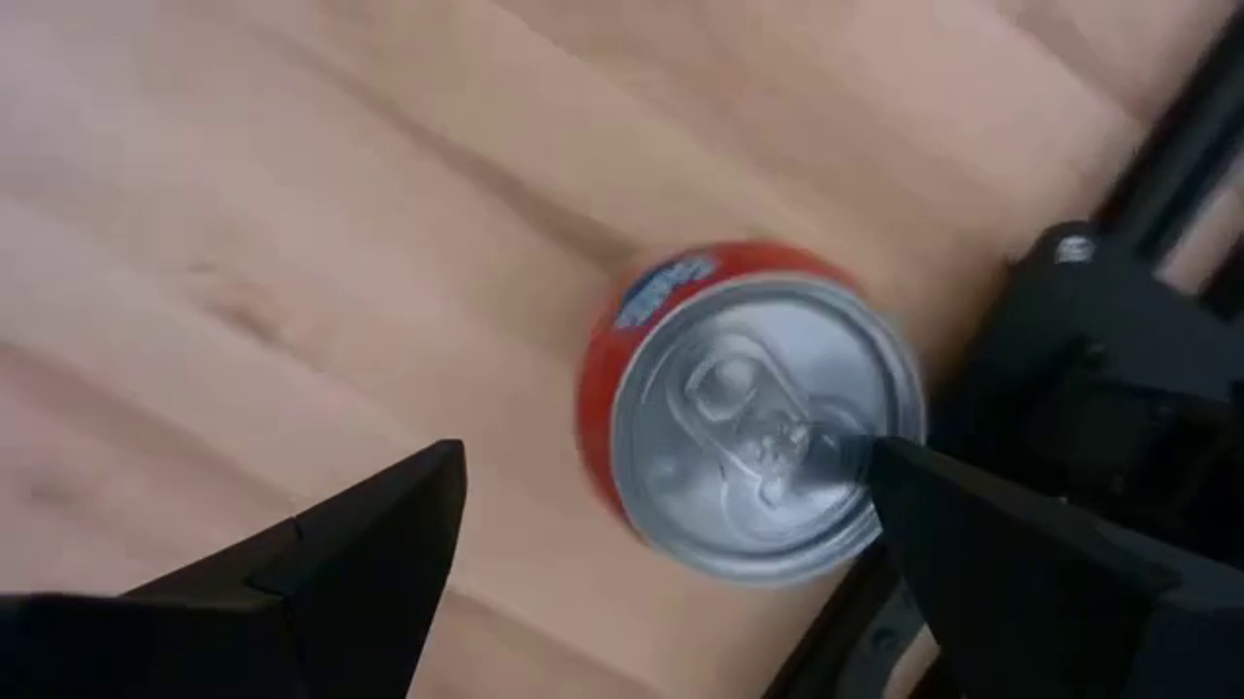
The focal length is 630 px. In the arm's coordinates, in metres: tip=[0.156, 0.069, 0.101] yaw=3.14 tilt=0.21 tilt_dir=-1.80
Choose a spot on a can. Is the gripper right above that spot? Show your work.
Can: pixel (749, 375)
Spot straight below the gripper: (676, 460)
Offset right in the picture ~ 0.013 m
Offset up in the picture ~ 0.015 m
Picture right, in the arm's axes = (cos(yaw), sin(yaw)) = (cos(3.14), sin(3.14)) = (-1.000, 0.002)
Picture up, in the arm's axes = (-sin(yaw), cos(yaw)) = (-0.002, -1.000)
Move = offset right * picture right + offset up * picture up = 0.013 * (-1.000, 0.002) + 0.015 * (-0.002, -1.000) = (-0.013, -0.015) m
Goal = tip + move = (0.156, 0.069) + (-0.013, -0.015) = (0.143, 0.054) m
Length of the move = sqrt((-0.013)**2 + (-0.015)**2) = 0.01985 m
Lined up (within 0.02 m)? 0.01985 < 0.02, so yes
